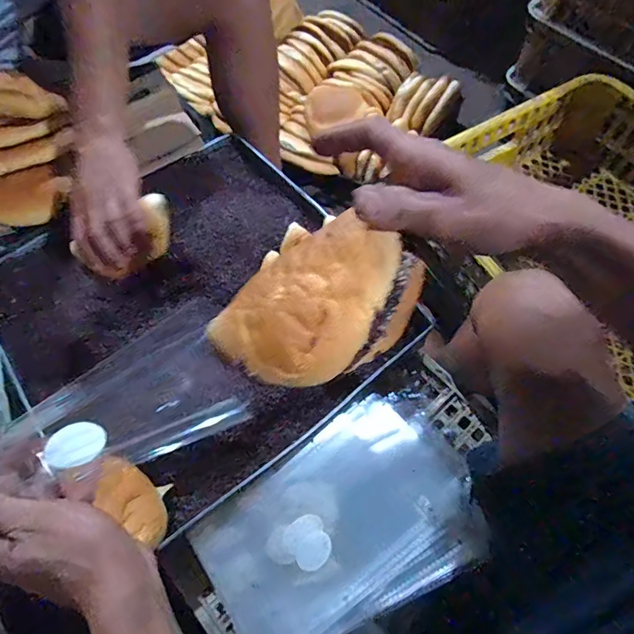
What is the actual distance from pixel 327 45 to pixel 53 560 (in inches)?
45.82

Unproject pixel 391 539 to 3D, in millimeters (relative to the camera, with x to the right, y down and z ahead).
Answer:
(75, 223, 446)

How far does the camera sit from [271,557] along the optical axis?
44.8cm

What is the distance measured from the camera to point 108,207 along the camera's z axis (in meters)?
0.527

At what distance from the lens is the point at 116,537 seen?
0.884 feet

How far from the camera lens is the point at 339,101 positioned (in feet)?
2.980

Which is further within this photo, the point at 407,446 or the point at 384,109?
the point at 384,109

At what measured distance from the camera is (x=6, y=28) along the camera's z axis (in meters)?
0.634

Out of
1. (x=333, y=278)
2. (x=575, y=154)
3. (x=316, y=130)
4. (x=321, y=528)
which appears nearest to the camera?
(x=333, y=278)

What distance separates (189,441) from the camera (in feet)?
1.696

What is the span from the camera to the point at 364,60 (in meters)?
1.038

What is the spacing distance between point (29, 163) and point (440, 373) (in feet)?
2.123

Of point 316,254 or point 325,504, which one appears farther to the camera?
point 325,504

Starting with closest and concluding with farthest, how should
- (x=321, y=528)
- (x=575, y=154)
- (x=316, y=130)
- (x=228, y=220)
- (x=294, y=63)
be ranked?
(x=321, y=528) < (x=228, y=220) < (x=575, y=154) < (x=316, y=130) < (x=294, y=63)

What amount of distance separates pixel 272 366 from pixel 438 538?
300 mm

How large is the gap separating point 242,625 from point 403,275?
37.4cm

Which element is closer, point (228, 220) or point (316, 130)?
point (228, 220)

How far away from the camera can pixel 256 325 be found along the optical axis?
0.260m

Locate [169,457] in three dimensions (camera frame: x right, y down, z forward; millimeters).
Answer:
(-167, 159, 503)

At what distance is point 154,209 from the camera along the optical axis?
21.58 inches

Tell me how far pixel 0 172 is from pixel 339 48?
2.638 feet

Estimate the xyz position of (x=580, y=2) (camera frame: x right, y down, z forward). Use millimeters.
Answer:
(457, -544, 773)
